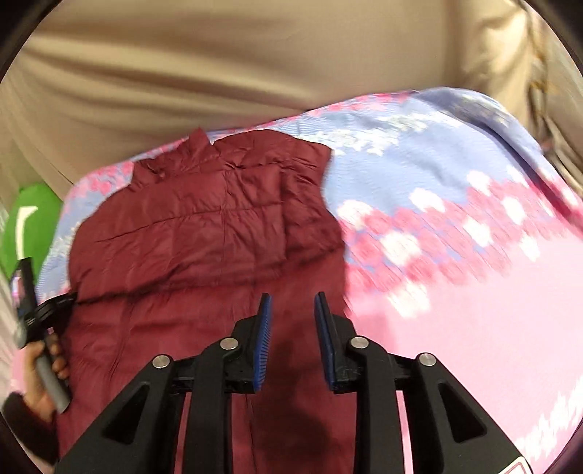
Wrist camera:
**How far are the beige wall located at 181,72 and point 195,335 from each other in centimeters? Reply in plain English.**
Straight line: 39.3 cm.

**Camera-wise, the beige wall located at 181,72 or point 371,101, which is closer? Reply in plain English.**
The beige wall located at 181,72 is nearer the lens.

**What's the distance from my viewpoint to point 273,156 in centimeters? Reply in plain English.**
It's roughly 26.3 cm from the lens.

